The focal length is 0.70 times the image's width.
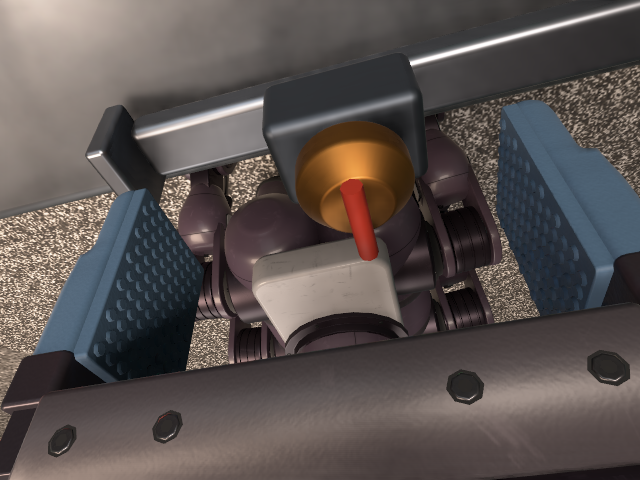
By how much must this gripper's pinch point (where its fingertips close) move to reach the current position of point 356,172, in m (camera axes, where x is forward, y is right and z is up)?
(-0.009, 0.007, 0.007)

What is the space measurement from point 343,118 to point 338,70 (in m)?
0.023

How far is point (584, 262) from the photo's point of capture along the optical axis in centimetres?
7.9

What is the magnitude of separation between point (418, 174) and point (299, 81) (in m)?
0.050

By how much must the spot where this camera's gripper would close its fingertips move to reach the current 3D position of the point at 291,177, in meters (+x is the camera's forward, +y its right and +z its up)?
(0.019, -0.012, 0.009)

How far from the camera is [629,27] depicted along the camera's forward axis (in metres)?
0.147

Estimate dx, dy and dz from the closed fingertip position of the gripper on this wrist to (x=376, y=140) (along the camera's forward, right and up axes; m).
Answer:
(-0.008, 0.013, 0.016)

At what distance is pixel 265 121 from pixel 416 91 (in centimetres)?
4.6

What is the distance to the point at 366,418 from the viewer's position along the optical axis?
6.0 centimetres

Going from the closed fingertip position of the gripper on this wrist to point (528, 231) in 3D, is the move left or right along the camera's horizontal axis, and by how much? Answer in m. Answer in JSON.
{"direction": "right", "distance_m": 0.047}

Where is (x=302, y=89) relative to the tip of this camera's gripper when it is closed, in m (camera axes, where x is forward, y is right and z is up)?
(0.014, -0.008, 0.037)

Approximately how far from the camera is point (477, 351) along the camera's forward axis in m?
0.063

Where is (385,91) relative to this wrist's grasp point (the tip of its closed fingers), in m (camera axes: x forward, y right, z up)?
(0.002, 0.017, 0.032)

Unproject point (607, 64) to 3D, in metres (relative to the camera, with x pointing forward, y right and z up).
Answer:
(0.157, 0.100, 0.061)

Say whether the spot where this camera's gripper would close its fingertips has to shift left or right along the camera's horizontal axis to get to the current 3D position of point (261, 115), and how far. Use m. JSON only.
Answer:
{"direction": "left", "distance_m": 0.024}

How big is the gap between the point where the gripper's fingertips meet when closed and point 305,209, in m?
0.010

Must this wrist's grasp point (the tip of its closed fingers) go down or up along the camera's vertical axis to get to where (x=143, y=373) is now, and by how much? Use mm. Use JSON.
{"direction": "down", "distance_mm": 43}

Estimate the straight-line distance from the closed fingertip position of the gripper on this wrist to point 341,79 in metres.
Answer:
0.042

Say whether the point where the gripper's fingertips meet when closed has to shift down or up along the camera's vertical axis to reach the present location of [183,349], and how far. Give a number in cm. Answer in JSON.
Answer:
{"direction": "down", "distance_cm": 4.2}

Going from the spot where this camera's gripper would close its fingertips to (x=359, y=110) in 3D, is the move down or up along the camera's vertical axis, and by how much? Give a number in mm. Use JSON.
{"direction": "up", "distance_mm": 27}
